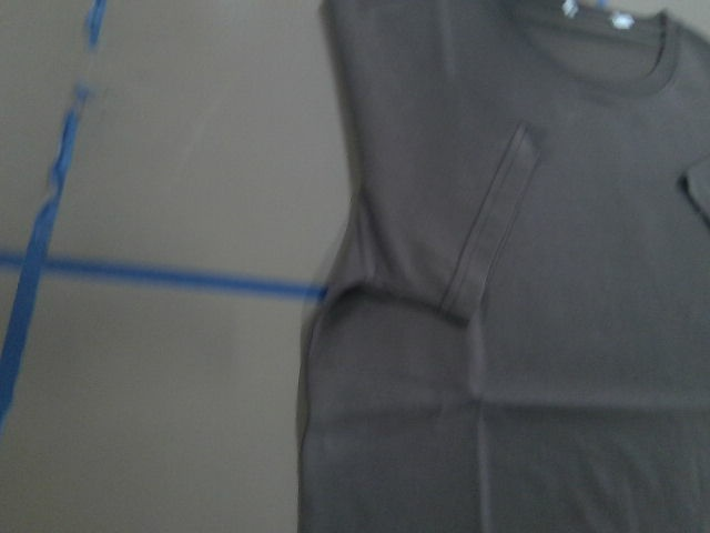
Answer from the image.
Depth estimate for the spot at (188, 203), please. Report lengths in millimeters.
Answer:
300 mm.
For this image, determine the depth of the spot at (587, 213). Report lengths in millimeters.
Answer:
382 mm.
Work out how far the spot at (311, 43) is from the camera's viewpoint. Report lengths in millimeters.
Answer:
358 mm.
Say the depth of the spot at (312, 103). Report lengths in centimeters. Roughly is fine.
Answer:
34 cm.
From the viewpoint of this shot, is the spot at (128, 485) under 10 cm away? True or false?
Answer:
False.
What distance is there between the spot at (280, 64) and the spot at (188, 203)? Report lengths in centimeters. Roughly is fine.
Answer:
12 cm.
